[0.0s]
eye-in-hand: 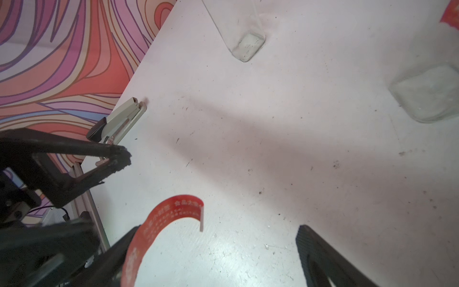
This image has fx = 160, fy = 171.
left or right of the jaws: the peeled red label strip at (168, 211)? left
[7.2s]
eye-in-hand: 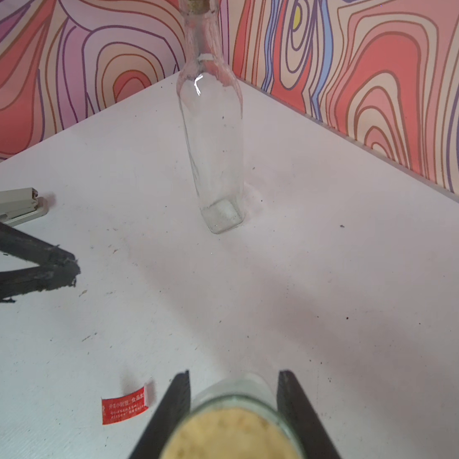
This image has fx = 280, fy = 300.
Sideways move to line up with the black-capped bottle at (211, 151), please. left 3.0 cm
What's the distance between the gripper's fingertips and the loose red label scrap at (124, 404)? 25.4 cm
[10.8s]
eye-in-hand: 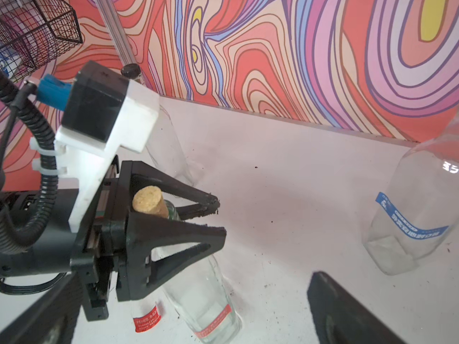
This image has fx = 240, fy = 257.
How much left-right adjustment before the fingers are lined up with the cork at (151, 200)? left 3.5 cm
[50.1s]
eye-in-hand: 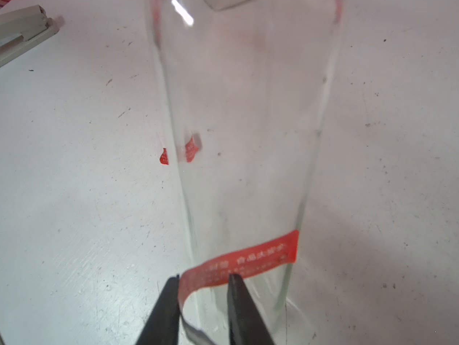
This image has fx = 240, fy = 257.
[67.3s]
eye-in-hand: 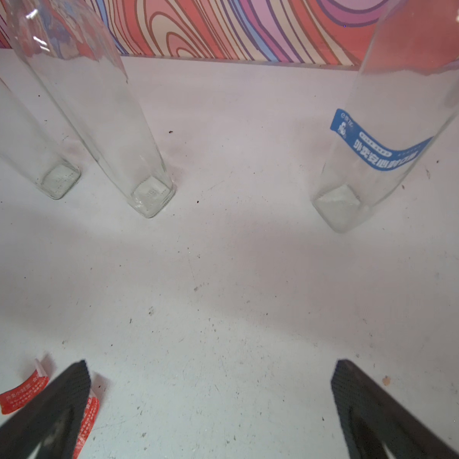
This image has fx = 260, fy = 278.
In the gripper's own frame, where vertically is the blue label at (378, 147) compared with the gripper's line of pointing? up 5.5 cm
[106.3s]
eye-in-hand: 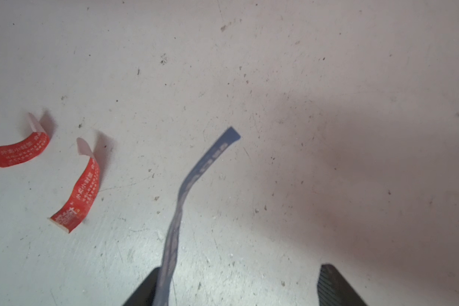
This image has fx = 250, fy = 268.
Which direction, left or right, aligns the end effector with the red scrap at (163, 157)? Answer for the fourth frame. left
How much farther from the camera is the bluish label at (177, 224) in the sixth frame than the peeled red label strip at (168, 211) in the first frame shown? 7.1 cm
